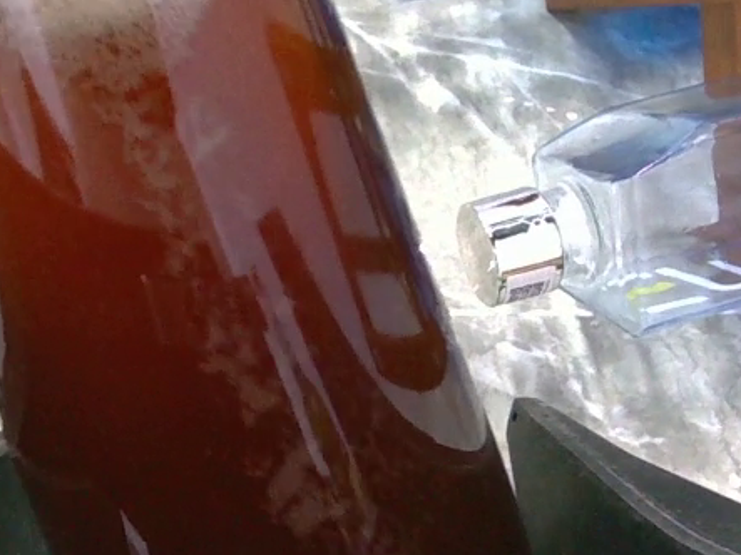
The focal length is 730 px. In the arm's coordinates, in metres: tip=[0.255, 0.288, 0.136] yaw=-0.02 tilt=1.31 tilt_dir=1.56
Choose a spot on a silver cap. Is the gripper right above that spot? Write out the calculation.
Silver cap: at (511, 239)
Going straight down, the gripper lands at: (324, 525)
Gap right in the picture ≈ 0.058 m
Gap up in the picture ≈ 0.068 m
Picture right, in the arm's axes = (cos(yaw), sin(yaw)) = (cos(-0.02), sin(-0.02)) = (1.000, -0.020)
Picture up, in the arm's axes = (-sin(yaw), cos(yaw)) = (0.020, 1.000)
Move = gap right × picture right + gap up × picture up = 0.058 × (1.000, -0.020) + 0.068 × (0.020, 1.000) = (0.059, 0.067) m
New position = tip + move = (0.255, 0.288) + (0.059, 0.067) = (0.314, 0.355) m
Length of the move = √(0.059² + 0.067²) = 0.089 m
Lined up (within 0.02 m)? 0.089 ≥ 0.02, so no
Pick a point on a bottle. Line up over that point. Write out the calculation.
Bottle: at (713, 201)
Going straight down, the gripper lands at: (324, 525)
Gap right in the picture ≈ 0.115 m
Gap up in the picture ≈ 0.076 m
Picture right, in the arm's axes = (cos(yaw), sin(yaw)) = (cos(-0.02), sin(-0.02)) = (1.000, -0.020)
Picture up, in the arm's axes = (-sin(yaw), cos(yaw)) = (0.020, 1.000)
Move = gap right × picture right + gap up × picture up = 0.115 × (1.000, -0.020) + 0.076 × (0.020, 1.000) = (0.117, 0.074) m
New position = tip + move = (0.255, 0.288) + (0.117, 0.074) = (0.372, 0.362) m
Length of the move = √(0.117² + 0.074²) = 0.138 m
Lined up before moving (within 0.02 m)? 0.138 ≥ 0.02, so no
